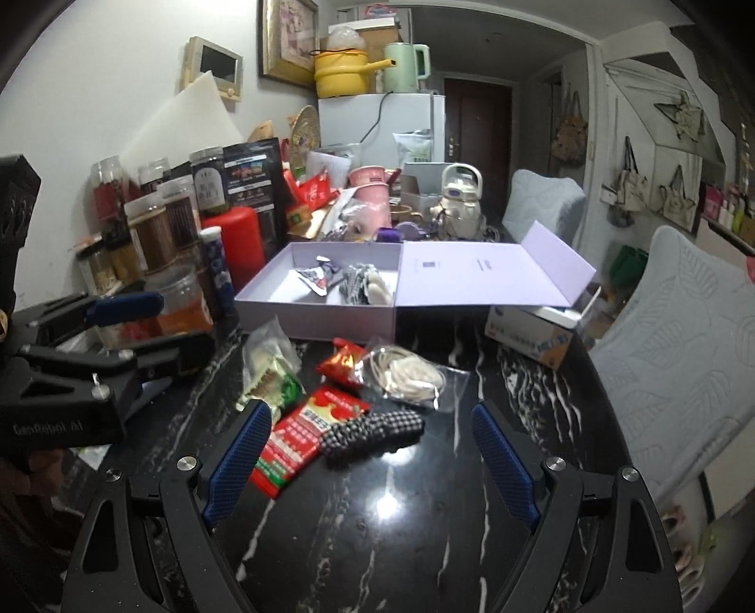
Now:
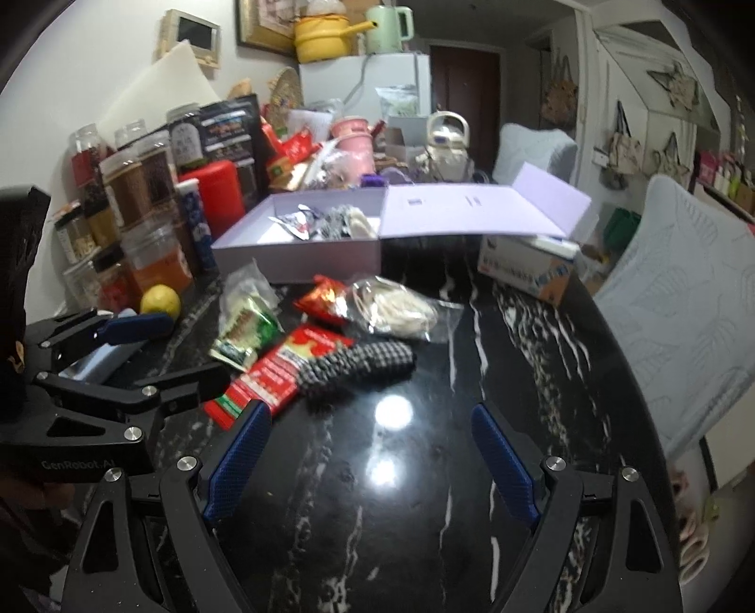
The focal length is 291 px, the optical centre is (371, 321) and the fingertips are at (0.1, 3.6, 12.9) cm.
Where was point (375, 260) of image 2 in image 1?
[390, 326]
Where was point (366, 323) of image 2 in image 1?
[381, 389]
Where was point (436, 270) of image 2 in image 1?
[446, 333]
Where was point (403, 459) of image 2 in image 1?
[410, 511]
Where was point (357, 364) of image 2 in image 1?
[374, 431]
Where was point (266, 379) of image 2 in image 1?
[290, 437]
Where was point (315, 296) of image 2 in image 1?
[335, 361]
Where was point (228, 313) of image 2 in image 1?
[252, 370]
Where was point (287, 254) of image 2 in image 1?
[308, 313]
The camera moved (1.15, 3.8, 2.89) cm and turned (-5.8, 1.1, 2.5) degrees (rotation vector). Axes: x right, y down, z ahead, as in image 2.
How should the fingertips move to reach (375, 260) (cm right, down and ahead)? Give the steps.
Same point in image 1: (390, 326)
Lens distortion: small
Without the rotation = (390, 326) rotated by (5.8, -1.1, -2.5) degrees = (384, 296)
Shift in y = 296 - 260 = 36 px
Pixels from centre = 296 - 321 = -25 px
Depth = (focal length * move down - pixels from centre * move ahead) / shift = (291 * 3.8 - (-25) * 2.89) / 36 = (1105.8 - (-72.25)) / 36 = 1178.05 / 36 = 32.7 cm
Right of the camera = (x - centre x) * depth / focal length = (375 - 371) * 32.7 / 291 = 0.4 cm
Down from the camera = (y - centre y) * depth / focal length = (260 - 321) * 32.7 / 291 = -6.9 cm
From the fingertips = (right, down, depth) - fingertips = (0.4, -6.9, 32.7) - (0.1, 3.6, 12.9) = (0.3, -10.5, 19.8) cm
Between the fingers? no
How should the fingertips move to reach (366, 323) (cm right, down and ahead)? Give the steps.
Same point in image 1: (381, 389)
Lens distortion: small
Without the rotation = (381, 389) rotated by (5.8, -1.1, -2.5) degrees = (378, 358)
Shift in y = 358 - 323 = 35 px
Pixels from centre = 358 - 321 = 37 px
Depth = (focal length * move down - pixels from centre * move ahead) / shift = (291 * 3.8 - 37 * 2.89) / 35 = (1105.8 - 106.93) / 35 = 998.87 / 35 = 28.5 cm
Right of the camera = (x - centre x) * depth / focal length = (366 - 371) * 28.5 / 291 = -0.5 cm
Down from the camera = (y - centre y) * depth / focal length = (323 - 321) * 28.5 / 291 = 0.2 cm
From the fingertips = (right, down, depth) - fingertips = (-0.5, 0.2, 28.5) - (0.1, 3.6, 12.9) = (-0.6, -3.4, 15.6) cm
Between the fingers? no
